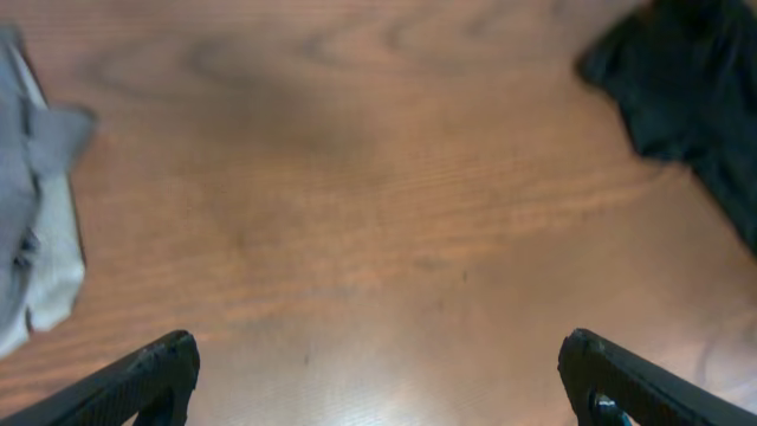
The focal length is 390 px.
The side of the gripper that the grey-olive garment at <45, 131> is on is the left.
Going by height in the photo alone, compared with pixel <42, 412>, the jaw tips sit higher.
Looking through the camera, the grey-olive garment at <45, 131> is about 0.296 metres away.
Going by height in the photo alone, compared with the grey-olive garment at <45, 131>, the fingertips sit lower.
